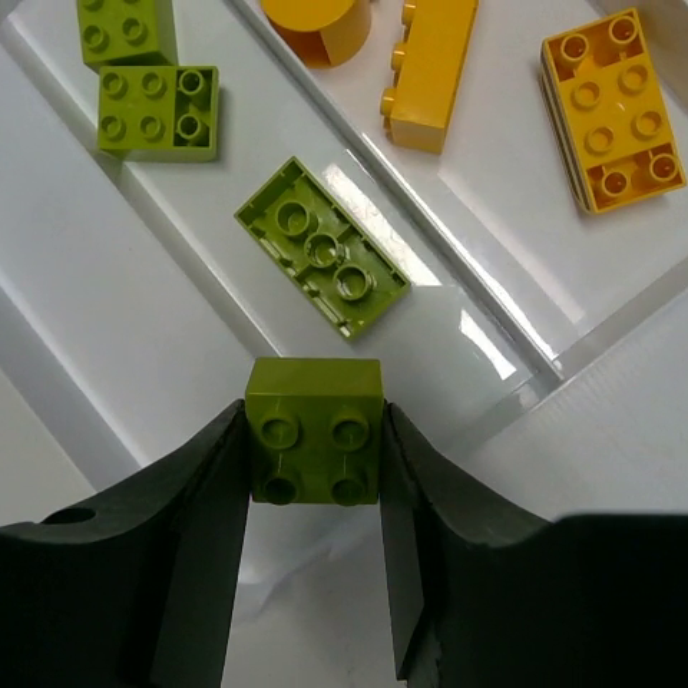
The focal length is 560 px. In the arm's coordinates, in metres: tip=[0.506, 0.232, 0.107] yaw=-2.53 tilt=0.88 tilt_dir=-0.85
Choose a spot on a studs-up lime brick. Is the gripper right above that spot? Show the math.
Studs-up lime brick: pixel (314, 409)
Spot straight below the gripper: (317, 415)
Error right in the image: about 0.002 m
Error up in the image: about 0.003 m
Image right, in the arm's axes = (cos(yaw), sin(yaw)) = (cos(-2.53), sin(-2.53)) = (-0.819, -0.574)
Image up, in the arm's axes = (-sin(yaw), cos(yaw)) = (0.574, -0.819)
Move = error right * image right + error up * image up = 0.002 * (-0.819, -0.574) + 0.003 * (0.574, -0.819) = (0.000, -0.004) m
New position = tip + move = (0.506, 0.232) + (0.000, -0.004) = (0.506, 0.228) m
Length of the move = sqrt(0.000^2 + (-0.004)^2) = 0.004 m
Lined up (within 0.02 m)? 0.004 < 0.02, so yes
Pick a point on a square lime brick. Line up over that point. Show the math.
Square lime brick: pixel (158, 111)
Spot straight below the gripper: (317, 415)
Error right in the image: about -0.073 m
Error up in the image: about 0.107 m
Image right, in the arm's axes = (cos(yaw), sin(yaw)) = (cos(-2.53), sin(-2.53)) = (-0.819, -0.574)
Image up, in the arm's axes = (-sin(yaw), cos(yaw)) = (0.574, -0.819)
Move = error right * image right + error up * image up = -0.073 * (-0.819, -0.574) + 0.107 * (0.574, -0.819) = (0.121, -0.046) m
New position = tip + move = (0.506, 0.232) + (0.121, -0.046) = (0.627, 0.186) m
Length of the move = sqrt(0.121^2 + (-0.046)^2) = 0.129 m
Lined up to begin with (within 0.02 m)? 0.129 >= 0.02, so no
